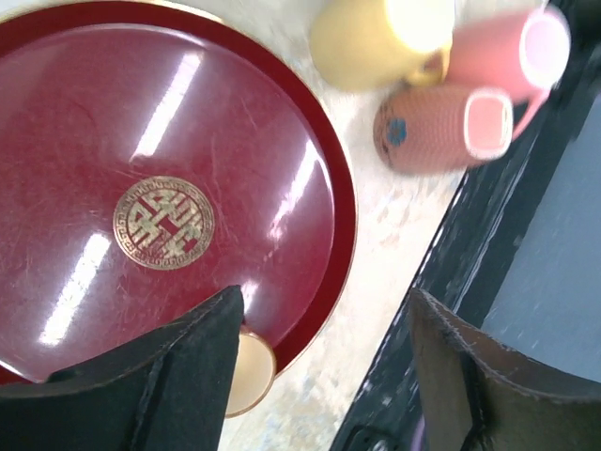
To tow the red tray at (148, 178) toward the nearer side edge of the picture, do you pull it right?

no

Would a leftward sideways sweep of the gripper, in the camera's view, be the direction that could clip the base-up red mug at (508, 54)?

no

